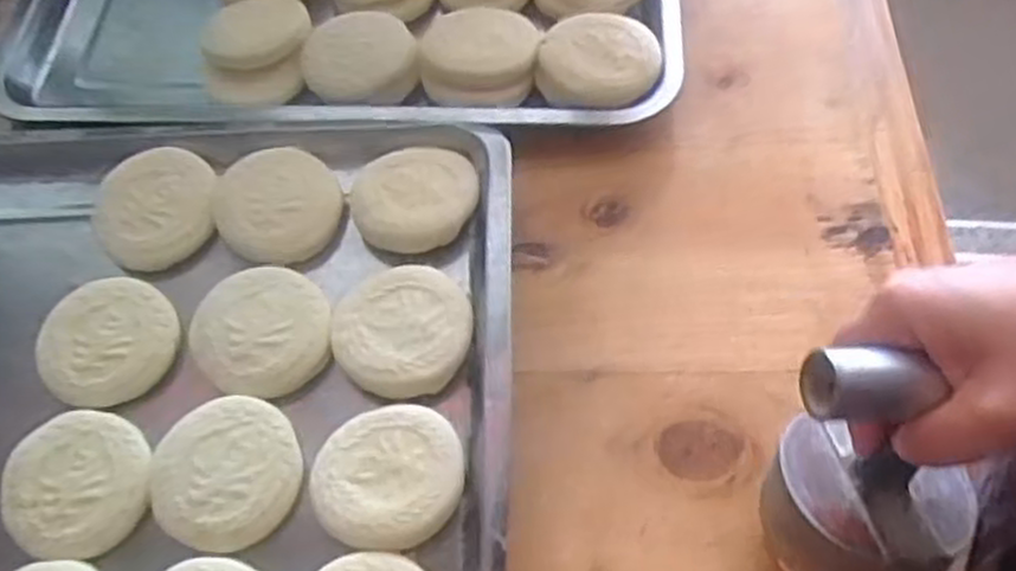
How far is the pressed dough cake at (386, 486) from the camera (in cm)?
41.2
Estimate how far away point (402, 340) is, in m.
0.439
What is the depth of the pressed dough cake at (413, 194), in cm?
48.8
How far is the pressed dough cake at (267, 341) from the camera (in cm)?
45.4
